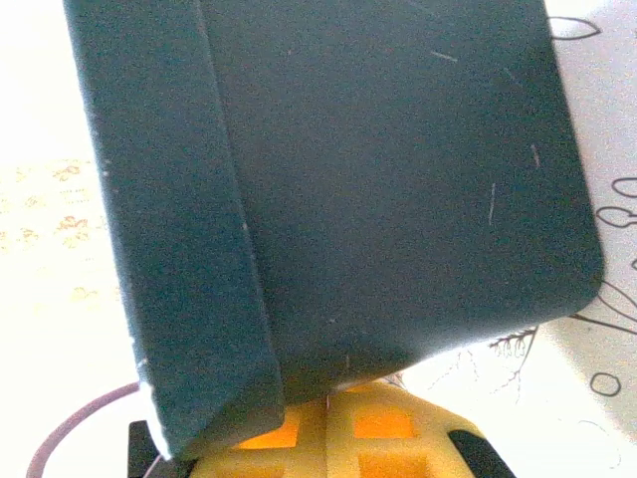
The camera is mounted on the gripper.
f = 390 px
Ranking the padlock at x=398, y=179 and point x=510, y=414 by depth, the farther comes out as point x=510, y=414.
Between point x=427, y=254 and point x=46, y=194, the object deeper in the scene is point x=46, y=194.
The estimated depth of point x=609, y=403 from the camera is 2.8 inches.
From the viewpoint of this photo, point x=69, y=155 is 31.0 inches away.
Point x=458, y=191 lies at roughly 2.5 inches from the camera.
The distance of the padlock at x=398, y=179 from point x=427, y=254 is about 0.5 inches.
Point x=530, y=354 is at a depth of 3.4 inches.
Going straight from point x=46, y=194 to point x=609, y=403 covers 35.8 inches.
